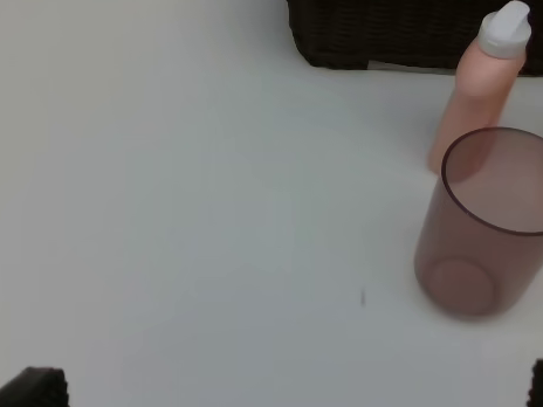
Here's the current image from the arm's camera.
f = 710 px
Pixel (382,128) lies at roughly 50 centimeters from the camera.
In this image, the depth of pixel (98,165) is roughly 46 centimeters.
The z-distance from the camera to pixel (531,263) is 35 centimeters.
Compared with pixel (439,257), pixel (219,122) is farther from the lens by 11 centimeters.
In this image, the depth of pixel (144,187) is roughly 46 centimeters.
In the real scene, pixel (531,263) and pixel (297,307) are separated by 13 centimeters, point to point.
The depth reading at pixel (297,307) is 41 centimeters.
